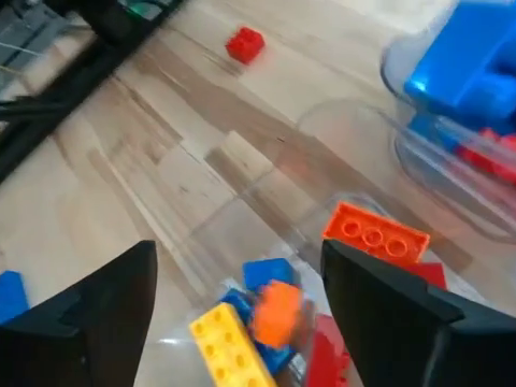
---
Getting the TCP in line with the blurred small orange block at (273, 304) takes 0.03m right and 0.10m down.
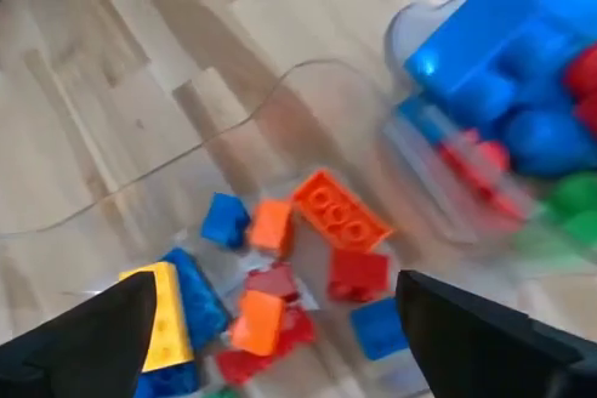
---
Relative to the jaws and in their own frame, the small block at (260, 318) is 0.00m left, 0.08m down and 0.09m forward.
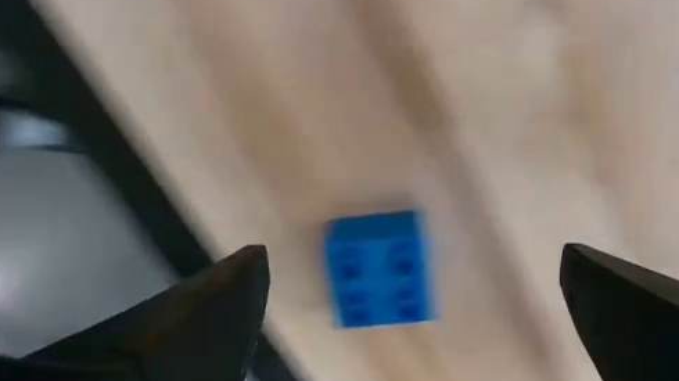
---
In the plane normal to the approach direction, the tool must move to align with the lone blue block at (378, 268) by 0.01m left and 0.02m down.
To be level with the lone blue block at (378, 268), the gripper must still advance 0.03m.
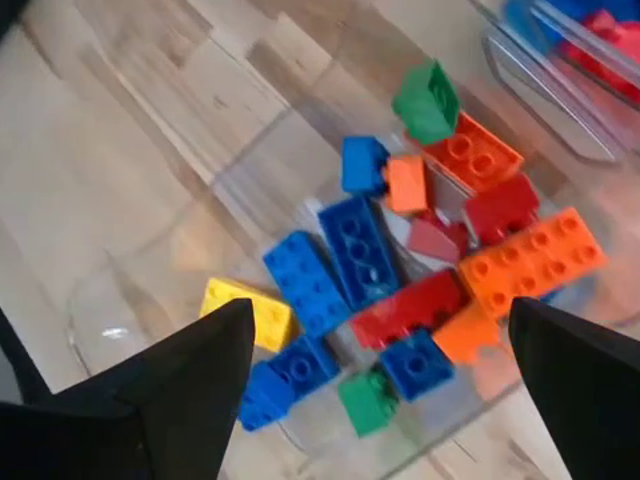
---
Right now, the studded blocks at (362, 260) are 0.15m from the gripper tips.
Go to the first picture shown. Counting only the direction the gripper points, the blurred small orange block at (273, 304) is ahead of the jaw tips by 0.10m.
